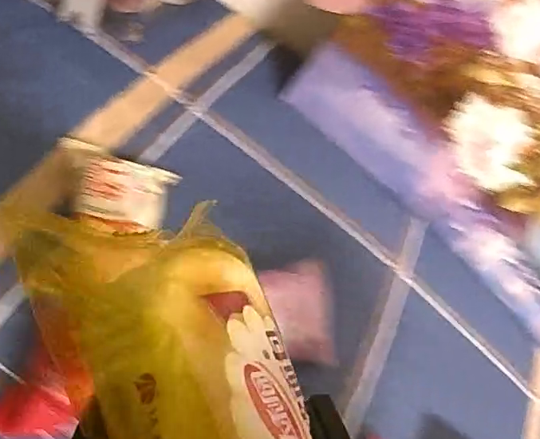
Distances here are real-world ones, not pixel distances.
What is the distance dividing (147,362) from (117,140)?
243 mm

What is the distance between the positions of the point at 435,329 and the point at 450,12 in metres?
0.25

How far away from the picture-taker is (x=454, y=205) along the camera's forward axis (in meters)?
0.41

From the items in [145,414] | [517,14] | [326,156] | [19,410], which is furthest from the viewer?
[326,156]

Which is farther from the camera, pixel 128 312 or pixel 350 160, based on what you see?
pixel 350 160

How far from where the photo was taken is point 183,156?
329mm

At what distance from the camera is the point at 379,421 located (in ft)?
0.99

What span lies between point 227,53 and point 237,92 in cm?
5.0

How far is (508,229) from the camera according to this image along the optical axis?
1.329 feet

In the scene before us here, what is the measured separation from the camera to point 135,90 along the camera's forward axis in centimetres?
33.8

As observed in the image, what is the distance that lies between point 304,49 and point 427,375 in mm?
320

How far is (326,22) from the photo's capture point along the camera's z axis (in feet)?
1.46

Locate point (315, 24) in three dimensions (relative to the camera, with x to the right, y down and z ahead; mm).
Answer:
(48, -190, 449)

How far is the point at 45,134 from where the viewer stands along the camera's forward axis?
0.930ft

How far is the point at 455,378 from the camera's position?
360 mm

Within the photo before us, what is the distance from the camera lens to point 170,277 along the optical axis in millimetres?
104

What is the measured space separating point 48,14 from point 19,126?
12.2cm

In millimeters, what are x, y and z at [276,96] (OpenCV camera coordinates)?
(7, -106, 414)

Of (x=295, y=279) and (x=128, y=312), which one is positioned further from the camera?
(x=295, y=279)

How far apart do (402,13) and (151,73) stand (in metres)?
0.20

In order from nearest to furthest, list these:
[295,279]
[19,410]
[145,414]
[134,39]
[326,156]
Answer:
[145,414], [19,410], [295,279], [134,39], [326,156]

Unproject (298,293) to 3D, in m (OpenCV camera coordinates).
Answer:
(0.017, 0.042, 0.278)

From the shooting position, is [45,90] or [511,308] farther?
[511,308]
